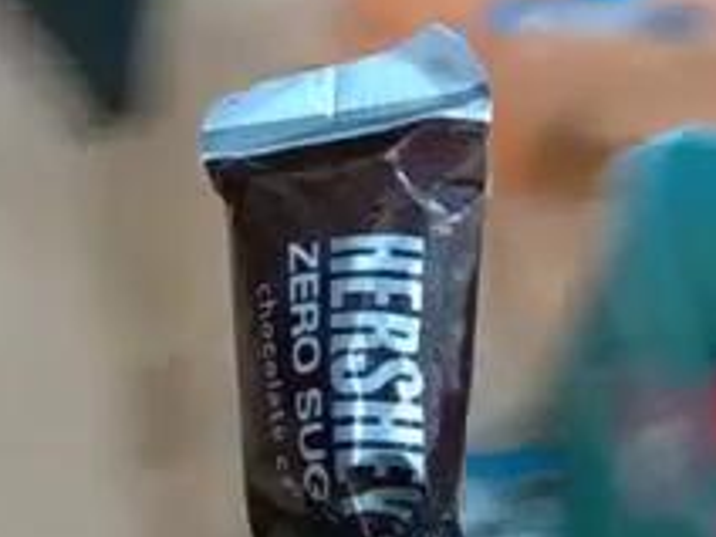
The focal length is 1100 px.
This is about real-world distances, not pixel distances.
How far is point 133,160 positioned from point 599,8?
190 millimetres

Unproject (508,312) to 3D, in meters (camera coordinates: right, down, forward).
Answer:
(0.044, 0.013, 0.327)

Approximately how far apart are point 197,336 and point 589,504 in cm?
10.9

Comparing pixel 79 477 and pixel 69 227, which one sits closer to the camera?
pixel 79 477

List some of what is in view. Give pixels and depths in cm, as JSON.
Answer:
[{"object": "dark-wrapped bar", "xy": [356, 302], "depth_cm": 10.5}]

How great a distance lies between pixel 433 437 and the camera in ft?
0.338

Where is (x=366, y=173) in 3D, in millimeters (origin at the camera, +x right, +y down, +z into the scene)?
(1, -9, 108)

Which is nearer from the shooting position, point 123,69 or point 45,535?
point 123,69

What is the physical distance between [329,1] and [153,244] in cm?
14.3

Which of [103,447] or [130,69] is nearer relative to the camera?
[130,69]

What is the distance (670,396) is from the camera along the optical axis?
215 millimetres

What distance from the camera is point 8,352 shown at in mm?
271

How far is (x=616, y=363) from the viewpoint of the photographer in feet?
0.795

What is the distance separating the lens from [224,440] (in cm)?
27.1

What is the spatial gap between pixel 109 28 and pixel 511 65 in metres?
0.149

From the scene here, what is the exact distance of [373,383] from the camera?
10.3 cm

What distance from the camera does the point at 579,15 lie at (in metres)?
0.416

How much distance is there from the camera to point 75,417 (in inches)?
10.40
